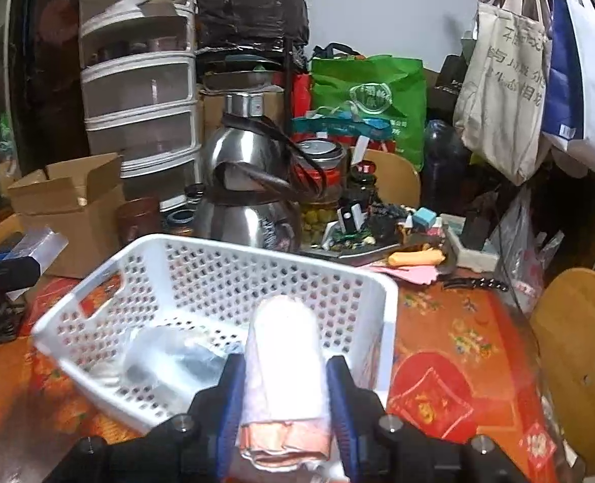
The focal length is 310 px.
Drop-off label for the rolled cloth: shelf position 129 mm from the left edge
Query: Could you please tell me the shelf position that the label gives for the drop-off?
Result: 129 mm
Query: What depth would a depth sensor at the camera report for the tablecloth at 451,340?
Result: around 0.382 m
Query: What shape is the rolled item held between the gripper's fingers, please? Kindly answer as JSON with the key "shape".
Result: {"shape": "cylindrical"}
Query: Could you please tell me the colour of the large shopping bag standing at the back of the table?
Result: Bright green
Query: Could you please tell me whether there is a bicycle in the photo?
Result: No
Query: How far is the white-and-pink roll at 286,380 from where the picture was taken?
Result: around 0.102 m
